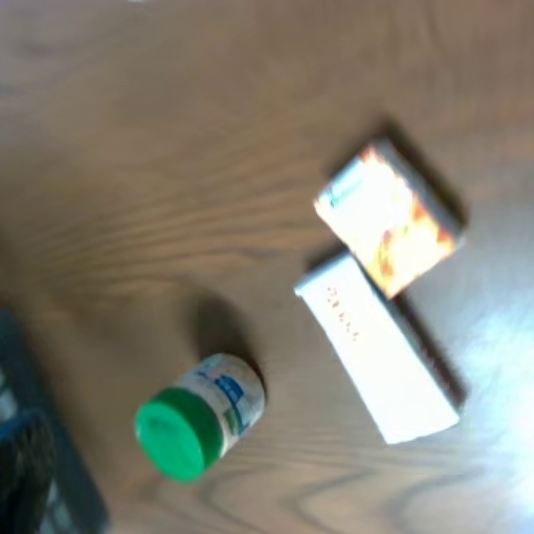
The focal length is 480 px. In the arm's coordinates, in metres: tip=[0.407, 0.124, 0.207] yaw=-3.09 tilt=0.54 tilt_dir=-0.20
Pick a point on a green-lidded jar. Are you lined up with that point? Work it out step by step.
Green-lidded jar: at (196, 417)
Spot straight below the gripper: (483, 230)
Offset right in the image ≈ -0.164 m
Offset up in the image ≈ -0.142 m
Image right, in the arm's axes = (cos(yaw), sin(yaw)) = (cos(-3.09), sin(-3.09)) = (-0.999, -0.052)
Image up, in the arm's axes = (-sin(yaw), cos(yaw)) = (0.052, -0.999)
Move = offset right × image right + offset up × image up = -0.164 × (-0.999, -0.052) + (-0.142) × (0.052, -0.999) = (0.156, 0.150) m
Target = tip + move = (0.407, 0.124) + (0.156, 0.150) = (0.563, 0.274) m
Distance to move = √(0.156² + 0.150²) = 0.216 m
Lined up (within 0.02 m)? 0.216 ≥ 0.02, so no
